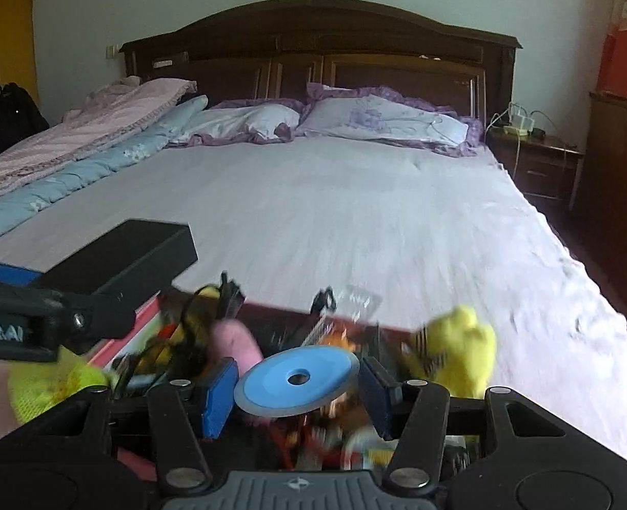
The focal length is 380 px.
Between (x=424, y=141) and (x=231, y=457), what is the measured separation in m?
1.36

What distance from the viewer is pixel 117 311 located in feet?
0.52

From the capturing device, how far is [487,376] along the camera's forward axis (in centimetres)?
22.2

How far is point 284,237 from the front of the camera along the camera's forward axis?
25.18 inches

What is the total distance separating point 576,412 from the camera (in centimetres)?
29.1

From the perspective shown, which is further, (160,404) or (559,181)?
(559,181)

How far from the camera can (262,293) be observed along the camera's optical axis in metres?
0.49

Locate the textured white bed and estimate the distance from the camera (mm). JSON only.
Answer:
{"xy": [321, 210], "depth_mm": 752}

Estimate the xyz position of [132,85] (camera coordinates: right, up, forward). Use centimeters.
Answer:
(-95.9, 92.4, 174.9)

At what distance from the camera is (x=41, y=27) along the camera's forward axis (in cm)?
180.6

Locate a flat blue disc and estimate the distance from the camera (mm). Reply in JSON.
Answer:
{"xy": [298, 382], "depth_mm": 138}

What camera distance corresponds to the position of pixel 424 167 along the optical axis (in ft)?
3.58

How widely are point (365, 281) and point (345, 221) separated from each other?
20.7cm

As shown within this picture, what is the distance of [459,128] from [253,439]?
60.80 inches

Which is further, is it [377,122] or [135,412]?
[377,122]

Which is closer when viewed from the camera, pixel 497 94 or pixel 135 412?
pixel 135 412

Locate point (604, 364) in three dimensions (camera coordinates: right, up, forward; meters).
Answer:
(0.352, -0.124, 0.347)

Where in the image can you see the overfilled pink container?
[131,333]

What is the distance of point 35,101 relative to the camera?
2.02 meters

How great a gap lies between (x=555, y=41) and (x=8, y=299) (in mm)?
2148
